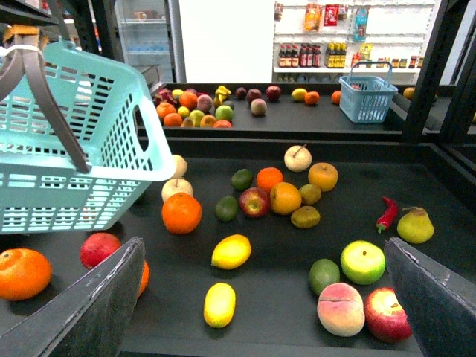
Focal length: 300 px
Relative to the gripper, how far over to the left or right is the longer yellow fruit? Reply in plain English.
The TCP must translate sideways to align with the longer yellow fruit, by 3.9 cm left.
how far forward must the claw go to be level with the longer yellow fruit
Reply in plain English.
Along the tool axis, the longer yellow fruit sits beyond the tool tip by 25.7 cm.
